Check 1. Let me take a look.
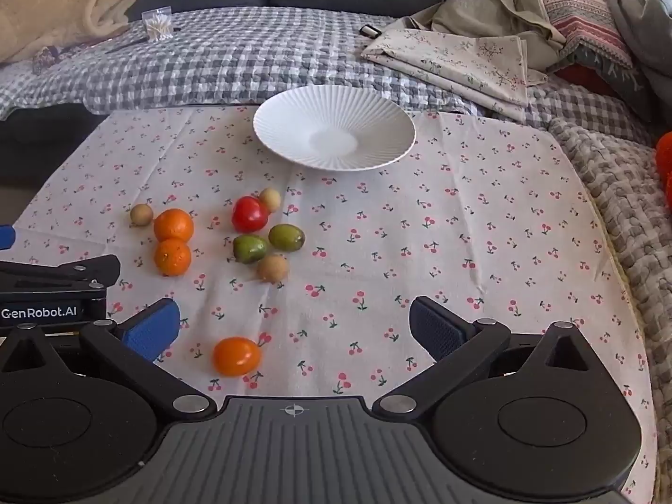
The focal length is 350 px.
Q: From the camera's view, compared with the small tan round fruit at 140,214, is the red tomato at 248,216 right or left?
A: Right.
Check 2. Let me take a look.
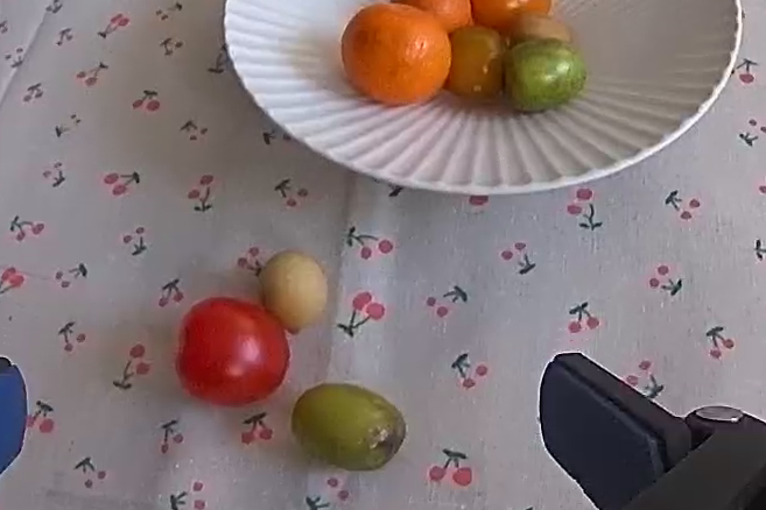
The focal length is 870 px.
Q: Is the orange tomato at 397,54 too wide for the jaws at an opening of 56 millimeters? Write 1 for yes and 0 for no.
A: 0
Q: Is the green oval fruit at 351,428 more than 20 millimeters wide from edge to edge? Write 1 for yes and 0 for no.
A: 1
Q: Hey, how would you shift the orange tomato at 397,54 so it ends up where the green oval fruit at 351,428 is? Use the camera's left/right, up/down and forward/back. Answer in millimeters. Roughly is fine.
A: Left by 22 millimeters, down by 123 millimeters, back by 65 millimeters.
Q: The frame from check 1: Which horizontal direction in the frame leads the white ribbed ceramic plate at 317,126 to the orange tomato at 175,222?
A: Left.
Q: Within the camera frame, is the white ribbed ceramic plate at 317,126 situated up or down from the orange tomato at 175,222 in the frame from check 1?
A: Up.
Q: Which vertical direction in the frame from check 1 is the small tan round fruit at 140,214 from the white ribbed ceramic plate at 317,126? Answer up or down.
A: Down.
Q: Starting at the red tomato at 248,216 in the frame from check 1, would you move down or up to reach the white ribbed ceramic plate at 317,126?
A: Up.
